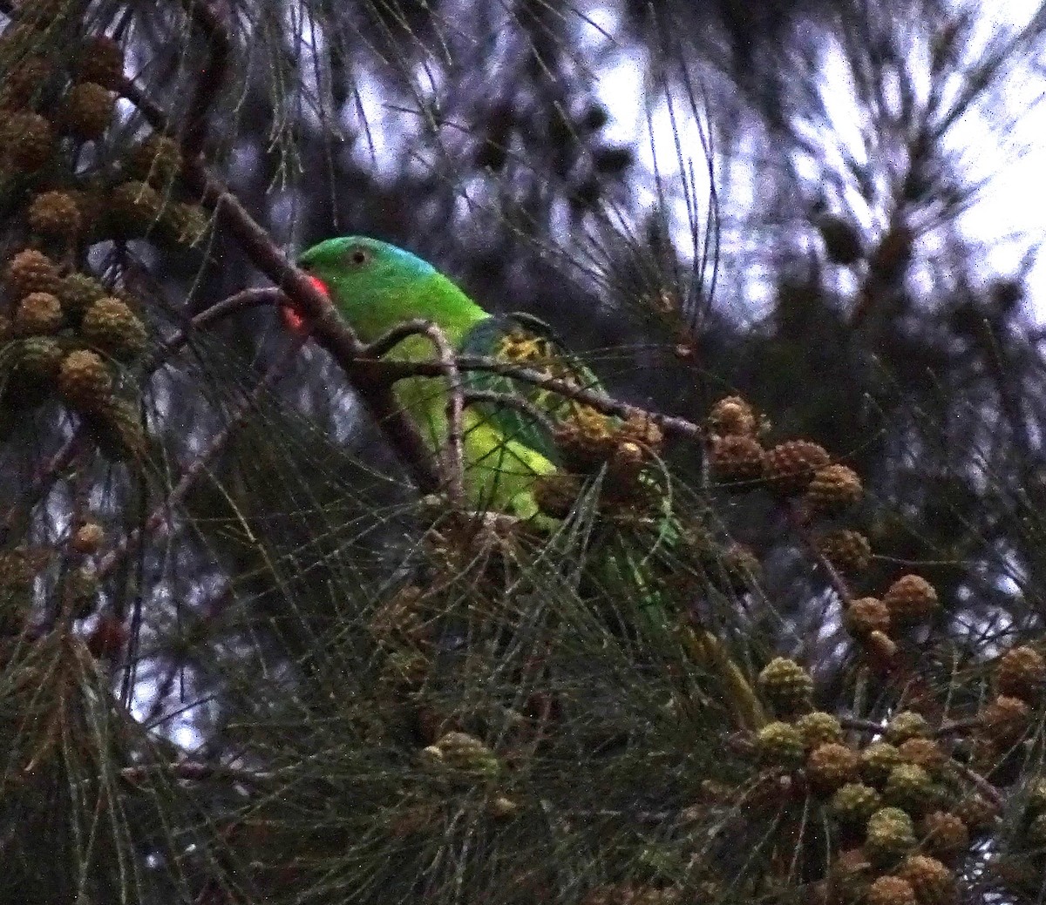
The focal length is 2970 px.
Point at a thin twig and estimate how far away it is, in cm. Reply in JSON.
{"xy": [302, 301], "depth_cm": 122.3}
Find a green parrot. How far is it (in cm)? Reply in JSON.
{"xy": [492, 424], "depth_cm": 136.4}
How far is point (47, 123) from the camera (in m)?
1.044
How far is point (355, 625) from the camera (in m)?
1.079
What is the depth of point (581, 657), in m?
1.058
